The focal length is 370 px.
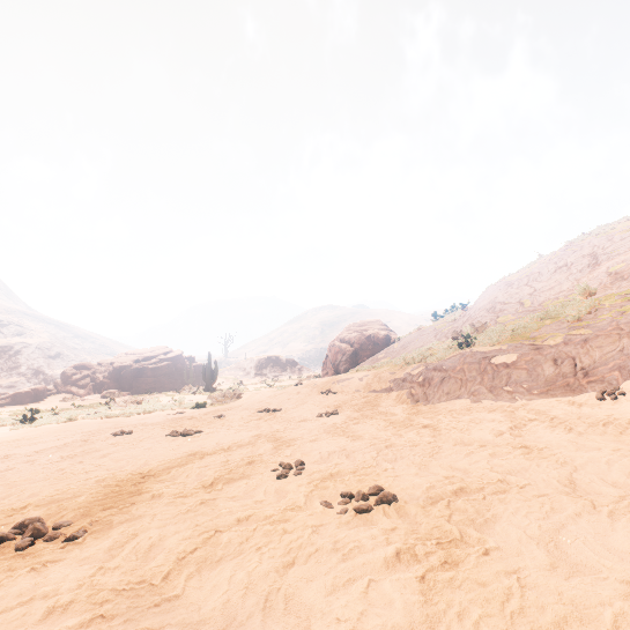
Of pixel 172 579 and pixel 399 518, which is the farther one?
pixel 399 518

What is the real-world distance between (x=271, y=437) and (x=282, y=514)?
3669 mm

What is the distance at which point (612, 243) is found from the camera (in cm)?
1182

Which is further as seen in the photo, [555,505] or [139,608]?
[555,505]

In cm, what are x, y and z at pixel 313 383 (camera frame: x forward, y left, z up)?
(1326, 5, -245)

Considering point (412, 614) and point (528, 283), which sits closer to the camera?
point (412, 614)

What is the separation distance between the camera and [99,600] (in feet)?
7.13

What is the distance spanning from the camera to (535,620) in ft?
5.85

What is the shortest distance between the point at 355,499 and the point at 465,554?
123 cm

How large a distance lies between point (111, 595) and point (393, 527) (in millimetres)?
1911

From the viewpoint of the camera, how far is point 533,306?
37.5 ft

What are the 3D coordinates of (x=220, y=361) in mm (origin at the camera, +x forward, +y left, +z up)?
(77510, 19968, -9782)

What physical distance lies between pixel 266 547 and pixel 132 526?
4.59 feet

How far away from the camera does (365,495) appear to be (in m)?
3.42

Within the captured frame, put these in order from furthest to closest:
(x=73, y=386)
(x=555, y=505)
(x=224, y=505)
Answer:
1. (x=73, y=386)
2. (x=224, y=505)
3. (x=555, y=505)

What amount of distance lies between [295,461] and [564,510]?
295cm

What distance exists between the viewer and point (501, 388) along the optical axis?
7.82 metres

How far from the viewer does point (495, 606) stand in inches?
73.7

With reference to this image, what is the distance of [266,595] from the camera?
2086 mm

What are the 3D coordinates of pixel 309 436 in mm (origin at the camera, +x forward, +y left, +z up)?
(6613, 108, -2164)

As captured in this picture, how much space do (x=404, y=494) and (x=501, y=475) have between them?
1.13m

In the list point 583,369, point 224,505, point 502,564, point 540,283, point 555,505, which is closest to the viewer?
point 502,564

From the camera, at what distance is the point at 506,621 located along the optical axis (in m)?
1.78
